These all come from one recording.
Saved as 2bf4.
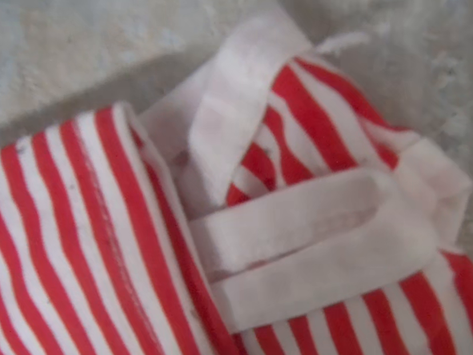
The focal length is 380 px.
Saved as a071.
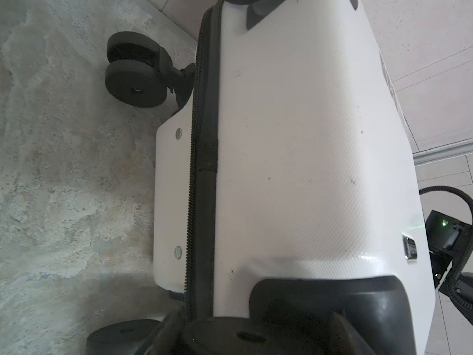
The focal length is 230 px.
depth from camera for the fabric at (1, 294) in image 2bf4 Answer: 0.104 meters
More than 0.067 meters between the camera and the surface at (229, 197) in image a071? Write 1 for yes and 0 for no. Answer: 1
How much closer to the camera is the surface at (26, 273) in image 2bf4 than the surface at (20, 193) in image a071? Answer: 0.090 meters
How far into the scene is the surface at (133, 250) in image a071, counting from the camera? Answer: 0.235 meters
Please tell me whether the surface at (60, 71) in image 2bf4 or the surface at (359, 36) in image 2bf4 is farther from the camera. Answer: The surface at (60, 71) in image 2bf4
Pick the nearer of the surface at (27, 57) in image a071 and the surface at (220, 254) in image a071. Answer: The surface at (220, 254) in image a071
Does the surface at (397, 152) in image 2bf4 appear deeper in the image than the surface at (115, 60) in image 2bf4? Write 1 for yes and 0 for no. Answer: 0
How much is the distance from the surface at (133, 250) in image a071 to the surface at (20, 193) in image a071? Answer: 0.097 meters
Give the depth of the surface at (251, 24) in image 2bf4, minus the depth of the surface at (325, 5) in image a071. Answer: -0.043 meters
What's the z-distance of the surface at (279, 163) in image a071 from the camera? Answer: 0.117 meters
